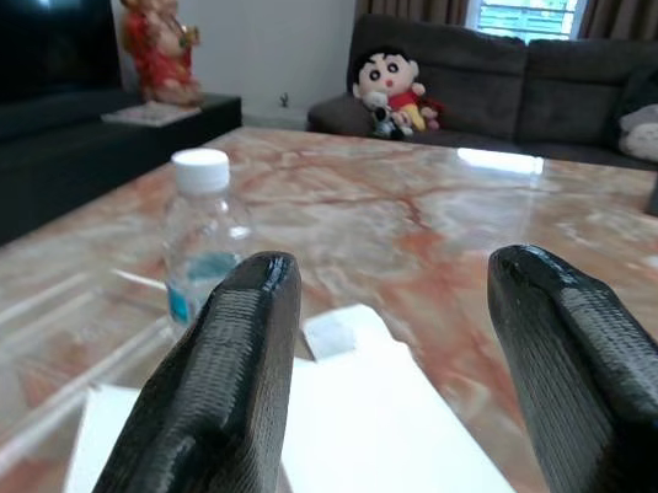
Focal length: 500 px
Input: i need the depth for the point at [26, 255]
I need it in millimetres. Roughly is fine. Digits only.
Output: 451
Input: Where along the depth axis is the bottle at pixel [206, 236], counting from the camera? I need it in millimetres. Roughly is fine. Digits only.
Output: 276
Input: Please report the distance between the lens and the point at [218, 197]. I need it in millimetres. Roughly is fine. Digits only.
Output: 276
